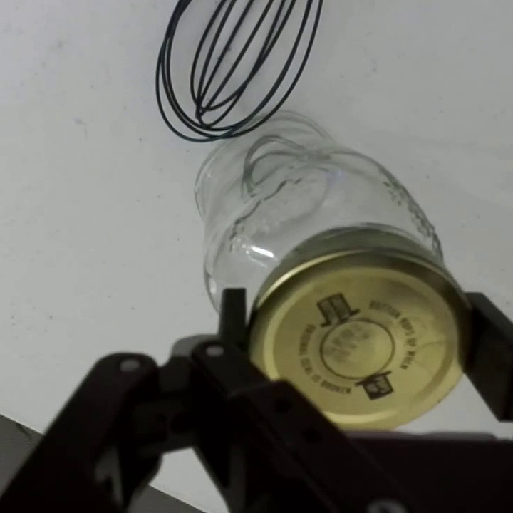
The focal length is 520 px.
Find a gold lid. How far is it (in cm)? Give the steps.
Position in the image: (360, 315)
Opposite edges: (279, 266), (452, 387)
Size in pixels = sqrt((452 - 279)^2 + (387 - 266)^2) = 211 px
Actual size ≈ 6.3 cm
Distance from the camera = focal length * actual size / size in pixels = 520 * 6.3 / 211 = 15.5 cm
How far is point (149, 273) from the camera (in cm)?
32.6
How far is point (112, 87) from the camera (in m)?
0.281
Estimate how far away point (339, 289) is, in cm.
14.2
